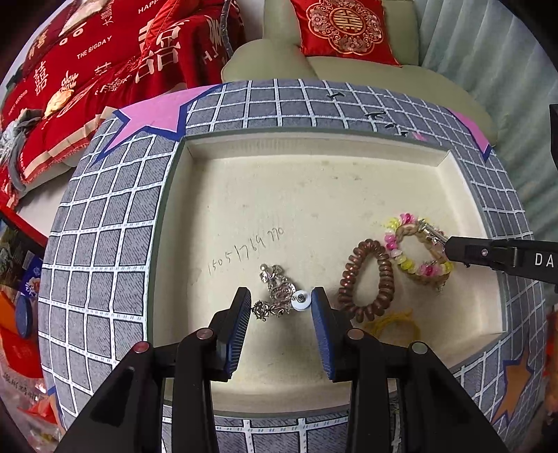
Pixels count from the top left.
So how far away from us is point (232,169) in this picture?
Answer: 19.2 centimeters.
which is deeper point (384,356) or point (402,199)
Answer: Point (402,199).
Let me check the distance from point (145,232) to point (331,142).
Answer: 19.3 centimeters.
Give me the range from the camera to point (145,232).
Answer: 16.8 centimeters.
